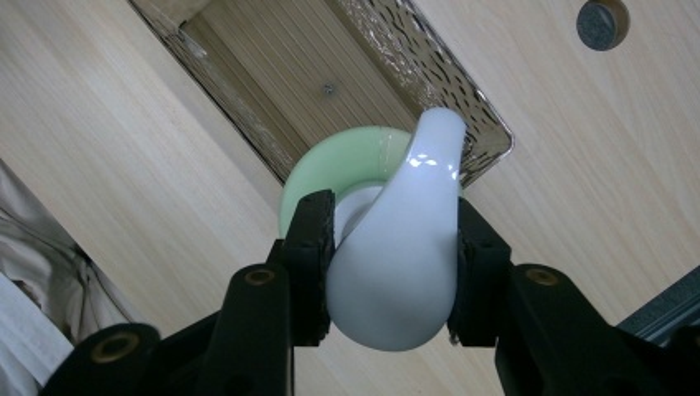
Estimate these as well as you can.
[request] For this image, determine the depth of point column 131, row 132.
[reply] 32.9 cm or so.
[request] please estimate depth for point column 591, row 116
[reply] 33.6 cm.
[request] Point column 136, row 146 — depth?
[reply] Looks like 33.0 cm.
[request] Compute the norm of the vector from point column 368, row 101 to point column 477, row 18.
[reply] roughly 12.4 cm
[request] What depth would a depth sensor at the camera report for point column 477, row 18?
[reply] It's roughly 32.6 cm from the lens.
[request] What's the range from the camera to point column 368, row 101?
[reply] Estimated at 33.1 cm.
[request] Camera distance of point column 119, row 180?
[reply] Its depth is about 33.2 cm.
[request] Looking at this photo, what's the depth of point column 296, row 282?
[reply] It's about 7.9 cm away.
